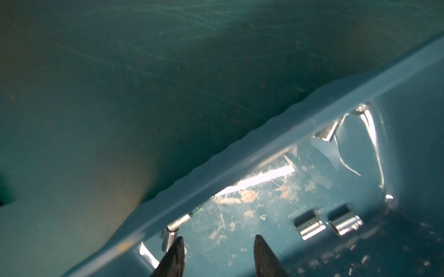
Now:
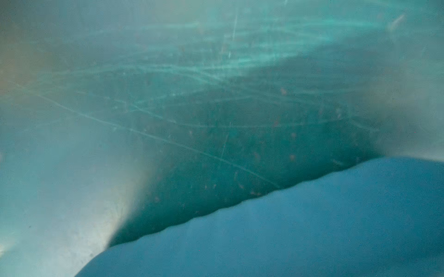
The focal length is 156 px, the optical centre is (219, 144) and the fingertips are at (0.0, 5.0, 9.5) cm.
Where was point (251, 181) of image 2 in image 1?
[231, 110]
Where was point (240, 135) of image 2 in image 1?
[219, 68]
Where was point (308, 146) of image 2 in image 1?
[275, 76]
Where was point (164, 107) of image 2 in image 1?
[153, 45]
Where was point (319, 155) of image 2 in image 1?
[285, 84]
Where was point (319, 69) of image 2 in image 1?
[280, 5]
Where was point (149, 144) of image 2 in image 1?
[144, 80]
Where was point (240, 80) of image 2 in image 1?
[215, 17]
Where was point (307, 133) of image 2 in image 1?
[274, 64]
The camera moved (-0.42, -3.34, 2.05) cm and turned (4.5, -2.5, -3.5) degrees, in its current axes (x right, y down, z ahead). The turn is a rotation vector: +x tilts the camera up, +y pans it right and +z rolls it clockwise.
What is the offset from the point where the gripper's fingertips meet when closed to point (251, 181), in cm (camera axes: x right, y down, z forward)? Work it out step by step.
In image 1: (231, 110)
Lens distortion: small
Corrected for the turn = (231, 110) rotated by (-4.5, 2.5, 3.5) degrees = (239, 124)
Parallax in y = 124 - 181 = -57 px
Pixels from centre = 124 - 144 = -20 px
Depth = (focal length * move down - pixels from centre * move ahead) / parallax = (156 * (-3.34) - (-20) * 2.05) / (-57) = (-521.04 - (-41)) / (-57) = -480.04 / (-57) = 8.4 cm
Right of the camera = (x - centre x) * depth / focal length = (251 - 219) * 8.4 / 156 = 1.7 cm
Down from the camera = (y - centre y) * depth / focal length = (181 - 144) * 8.4 / 156 = 2.0 cm
Offset = (right, down, depth) - fingertips = (1.7, 2.0, 8.4) - (0.0, 5.0, 9.5) = (1.7, -3.0, -1.1) cm
Between the fingers? no
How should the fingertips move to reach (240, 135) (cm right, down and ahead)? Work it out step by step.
In image 1: (219, 68)
Lens distortion: small, but non-square pixels can throw off triangulation
Depth by eye ~ 8.4 cm
Right of the camera = (x - centre x) * depth / focal length = (240 - 219) * 8.4 / 156 = 1.1 cm
Down from the camera = (y - centre y) * depth / focal length = (135 - 144) * 8.4 / 156 = -0.5 cm
Offset = (right, down, depth) - fingertips = (1.1, -0.5, 8.4) - (0.0, 5.0, 9.5) = (1.1, -5.5, -1.1) cm
Between the fingers? no
